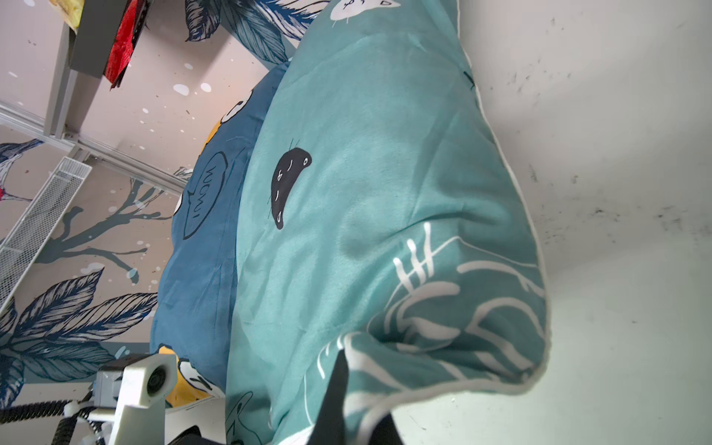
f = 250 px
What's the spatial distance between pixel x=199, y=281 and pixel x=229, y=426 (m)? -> 0.203
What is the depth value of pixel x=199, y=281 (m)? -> 0.365
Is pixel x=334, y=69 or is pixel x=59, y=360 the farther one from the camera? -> pixel x=59, y=360
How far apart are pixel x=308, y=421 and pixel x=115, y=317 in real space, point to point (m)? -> 0.828
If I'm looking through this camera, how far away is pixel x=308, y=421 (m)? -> 0.120
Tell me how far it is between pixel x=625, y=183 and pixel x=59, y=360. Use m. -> 1.027
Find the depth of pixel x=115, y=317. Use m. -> 0.661
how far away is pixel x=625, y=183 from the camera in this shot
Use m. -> 0.206
